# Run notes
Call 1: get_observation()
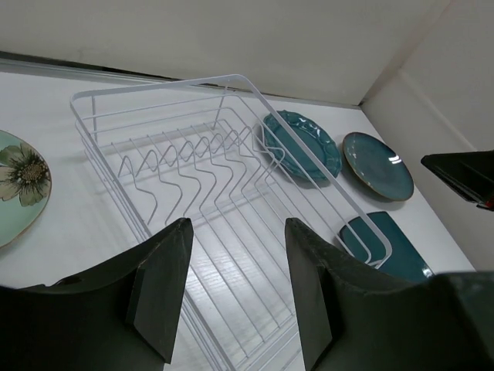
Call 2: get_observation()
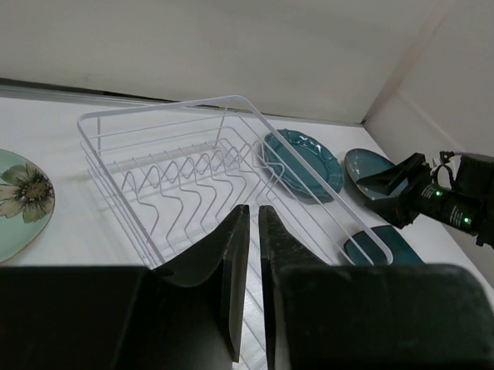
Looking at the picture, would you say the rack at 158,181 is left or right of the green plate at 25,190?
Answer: Right
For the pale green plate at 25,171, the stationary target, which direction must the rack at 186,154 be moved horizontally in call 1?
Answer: Left
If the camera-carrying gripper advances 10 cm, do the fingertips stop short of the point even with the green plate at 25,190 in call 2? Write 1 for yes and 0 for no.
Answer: 1
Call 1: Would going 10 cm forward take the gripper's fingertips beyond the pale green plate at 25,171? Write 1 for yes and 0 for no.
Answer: 0
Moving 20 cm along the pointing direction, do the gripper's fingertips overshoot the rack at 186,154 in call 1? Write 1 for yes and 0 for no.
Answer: 0
